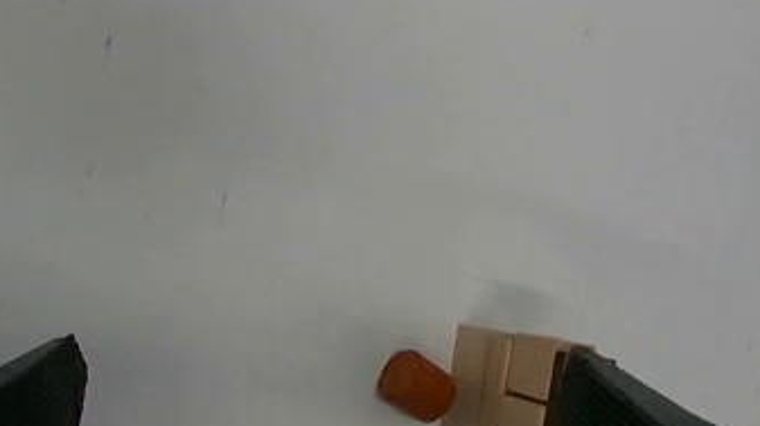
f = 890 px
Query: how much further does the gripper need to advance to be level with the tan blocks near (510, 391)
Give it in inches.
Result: about 6 inches
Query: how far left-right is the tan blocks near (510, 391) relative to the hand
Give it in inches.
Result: right 3 inches
